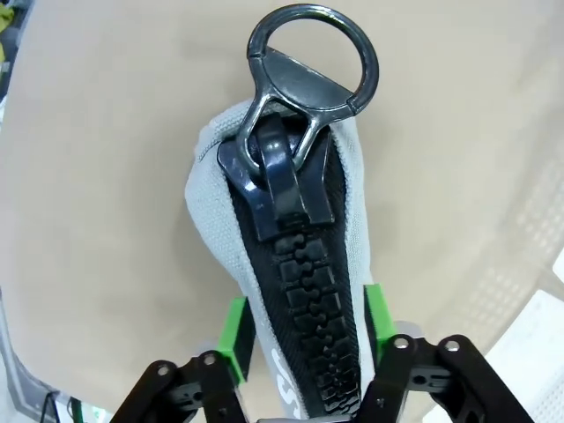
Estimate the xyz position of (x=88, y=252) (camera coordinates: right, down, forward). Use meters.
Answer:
(-0.126, 0.023, 0.179)

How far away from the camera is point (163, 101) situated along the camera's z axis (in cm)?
14.9

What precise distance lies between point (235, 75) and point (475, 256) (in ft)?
0.644

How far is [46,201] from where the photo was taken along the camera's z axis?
0.163 meters

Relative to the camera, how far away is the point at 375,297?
127 millimetres

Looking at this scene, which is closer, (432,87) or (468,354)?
(468,354)

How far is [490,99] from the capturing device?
0.157 m

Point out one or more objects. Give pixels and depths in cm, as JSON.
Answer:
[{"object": "black zipper", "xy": [304, 291], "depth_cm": 10.0}, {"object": "grey pouch", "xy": [211, 229], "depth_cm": 10.7}]

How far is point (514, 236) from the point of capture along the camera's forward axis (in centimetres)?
19.8

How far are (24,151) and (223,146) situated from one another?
0.153 metres

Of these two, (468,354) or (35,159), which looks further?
(35,159)

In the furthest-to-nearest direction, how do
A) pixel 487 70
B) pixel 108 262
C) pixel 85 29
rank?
pixel 108 262
pixel 487 70
pixel 85 29

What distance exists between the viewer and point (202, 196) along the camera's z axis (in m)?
0.106

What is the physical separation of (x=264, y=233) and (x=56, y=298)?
199 millimetres

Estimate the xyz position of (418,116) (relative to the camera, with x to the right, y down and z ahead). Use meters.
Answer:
(0.074, -0.055, 0.160)

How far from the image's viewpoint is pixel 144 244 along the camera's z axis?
179 millimetres

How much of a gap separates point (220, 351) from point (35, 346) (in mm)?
243

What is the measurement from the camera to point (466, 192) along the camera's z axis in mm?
180
